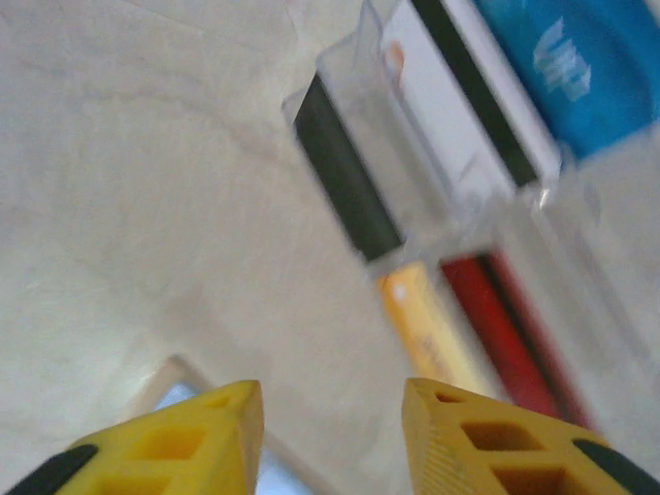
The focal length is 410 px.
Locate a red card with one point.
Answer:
[516,320]

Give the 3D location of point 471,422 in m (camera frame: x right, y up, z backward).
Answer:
(0.026, -0.030, -0.071)

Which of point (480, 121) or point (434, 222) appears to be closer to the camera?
point (480, 121)

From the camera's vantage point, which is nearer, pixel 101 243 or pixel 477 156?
pixel 477 156

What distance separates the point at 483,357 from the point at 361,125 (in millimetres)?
133

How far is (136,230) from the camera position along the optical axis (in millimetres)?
246

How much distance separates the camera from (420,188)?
8.45 inches

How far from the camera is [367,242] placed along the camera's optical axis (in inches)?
7.79

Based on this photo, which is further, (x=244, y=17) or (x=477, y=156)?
(x=244, y=17)

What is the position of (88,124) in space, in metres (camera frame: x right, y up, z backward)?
(-0.148, 0.078, -0.251)

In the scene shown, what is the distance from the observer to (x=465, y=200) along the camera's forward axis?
160mm

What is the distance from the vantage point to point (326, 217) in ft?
0.756

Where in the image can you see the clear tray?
(351, 62)

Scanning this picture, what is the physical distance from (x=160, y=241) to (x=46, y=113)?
11.3 centimetres

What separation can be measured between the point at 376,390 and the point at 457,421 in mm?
162

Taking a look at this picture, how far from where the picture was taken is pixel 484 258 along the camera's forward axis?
0.154 metres

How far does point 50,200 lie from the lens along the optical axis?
10.00 inches

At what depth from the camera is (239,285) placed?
237 millimetres

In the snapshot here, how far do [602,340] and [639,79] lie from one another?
14.8 cm
